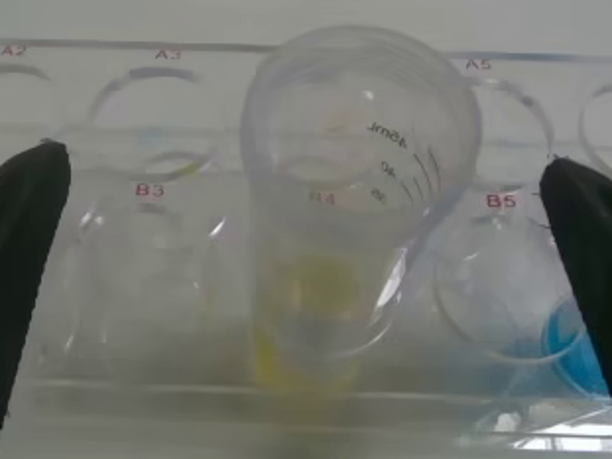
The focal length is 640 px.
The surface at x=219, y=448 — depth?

The distance between the lens and the surface at x=219, y=448 is 17.5 cm.

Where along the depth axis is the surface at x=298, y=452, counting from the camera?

Relative to the camera, the surface at x=298, y=452 sits at a depth of 17.6 cm.

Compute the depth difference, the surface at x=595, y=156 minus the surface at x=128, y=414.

The front-to-back separation from the surface at x=128, y=414 back to the surface at x=595, y=156 is 5.4 cm.

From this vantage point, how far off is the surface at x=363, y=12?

Seen from the camera, the surface at x=363, y=12 lies at a depth of 25.4 cm.

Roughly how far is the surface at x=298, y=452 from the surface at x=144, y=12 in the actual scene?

Straight-line distance, the surface at x=298, y=452 to the surface at x=144, y=12: 17.2 cm.

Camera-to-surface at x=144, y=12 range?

From the viewpoint of this photo, the surface at x=144, y=12 is 24.4 cm away.

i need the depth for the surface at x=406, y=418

The picture puts the surface at x=406, y=418 at a depth of 18.3 cm.

